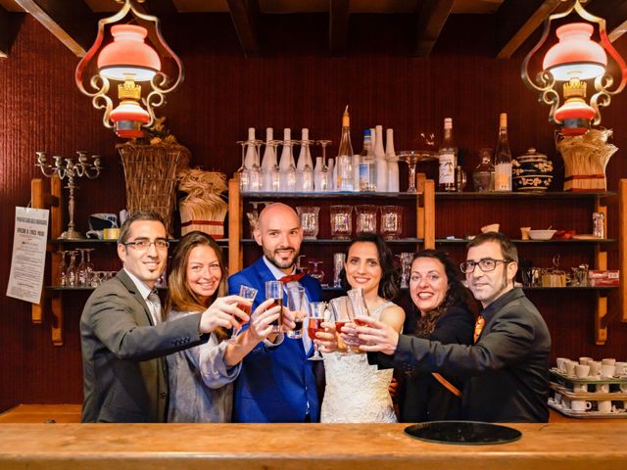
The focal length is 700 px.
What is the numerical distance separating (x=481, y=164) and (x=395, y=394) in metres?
2.09

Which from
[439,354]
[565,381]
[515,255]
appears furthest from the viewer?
[565,381]

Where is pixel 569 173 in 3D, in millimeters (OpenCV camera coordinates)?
(1711, -409, 4703)

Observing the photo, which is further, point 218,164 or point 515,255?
point 218,164

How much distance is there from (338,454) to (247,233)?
3.05 meters

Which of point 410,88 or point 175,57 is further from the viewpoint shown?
point 410,88

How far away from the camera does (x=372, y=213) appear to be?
4.57 metres

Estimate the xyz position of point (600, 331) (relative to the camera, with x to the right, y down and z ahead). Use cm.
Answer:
(196, 66, 482)

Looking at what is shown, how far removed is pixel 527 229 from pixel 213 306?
2976mm

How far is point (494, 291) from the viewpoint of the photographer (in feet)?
9.16

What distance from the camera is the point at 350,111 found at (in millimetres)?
4957

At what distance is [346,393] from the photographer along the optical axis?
311 centimetres

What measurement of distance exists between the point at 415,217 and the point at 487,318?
223 cm

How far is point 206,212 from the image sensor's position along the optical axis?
179 inches

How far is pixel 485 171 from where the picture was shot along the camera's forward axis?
474 centimetres

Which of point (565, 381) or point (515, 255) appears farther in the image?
point (565, 381)

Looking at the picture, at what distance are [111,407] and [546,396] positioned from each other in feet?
5.40

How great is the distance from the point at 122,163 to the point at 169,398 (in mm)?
2185

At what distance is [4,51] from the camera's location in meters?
4.94

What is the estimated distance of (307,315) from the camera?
2600mm

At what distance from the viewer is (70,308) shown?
16.2 feet

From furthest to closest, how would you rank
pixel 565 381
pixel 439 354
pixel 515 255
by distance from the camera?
1. pixel 565 381
2. pixel 515 255
3. pixel 439 354

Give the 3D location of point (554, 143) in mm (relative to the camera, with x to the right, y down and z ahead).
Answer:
(1696, -646, 4965)
